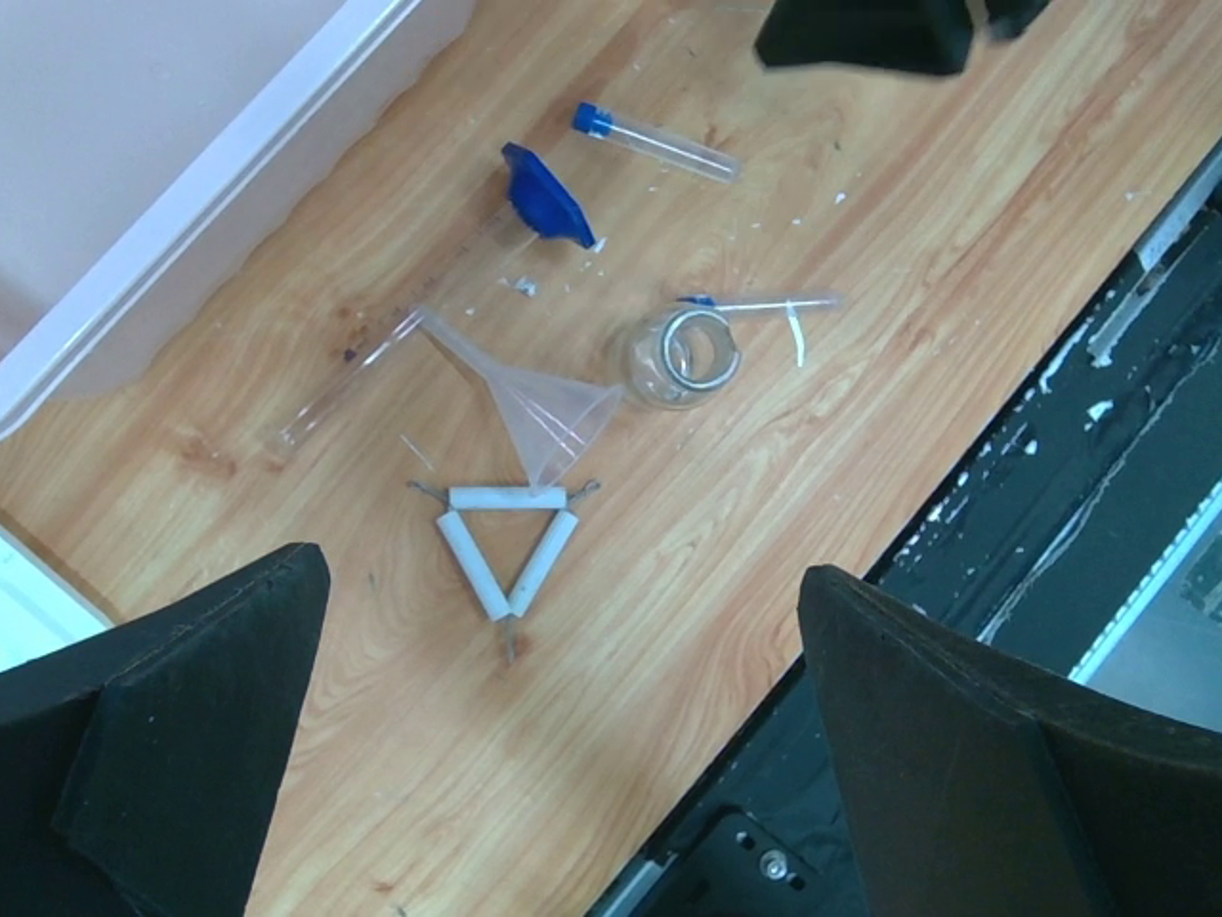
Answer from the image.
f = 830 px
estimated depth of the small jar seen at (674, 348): 33 centimeters
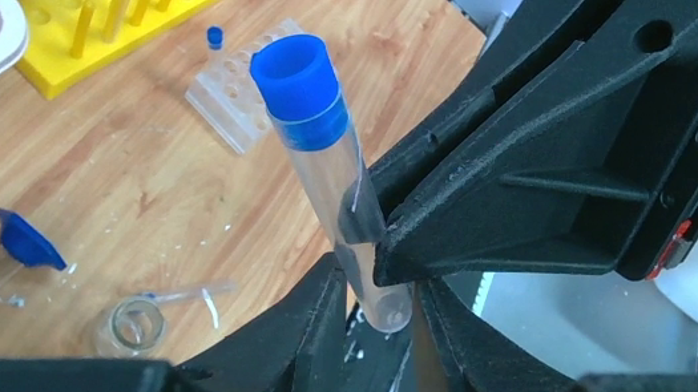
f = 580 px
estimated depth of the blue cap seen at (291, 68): 10 centimeters
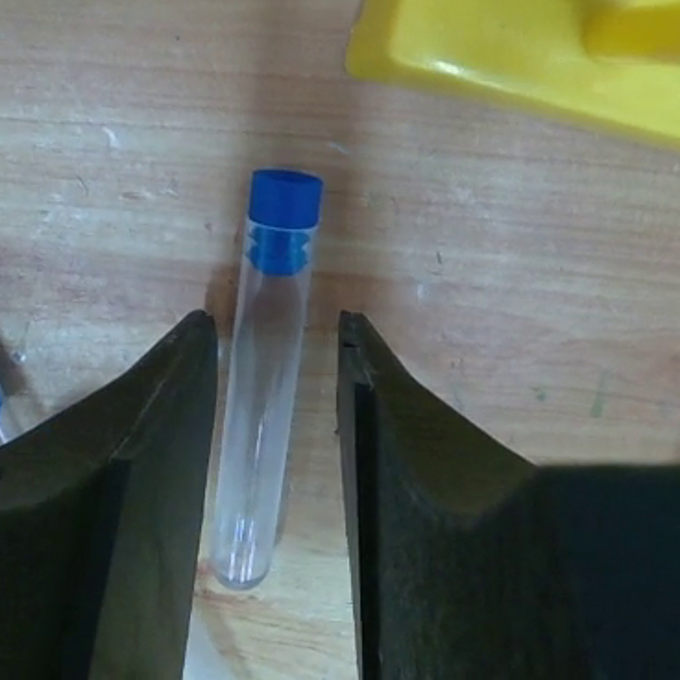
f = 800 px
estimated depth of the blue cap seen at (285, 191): 14 centimeters
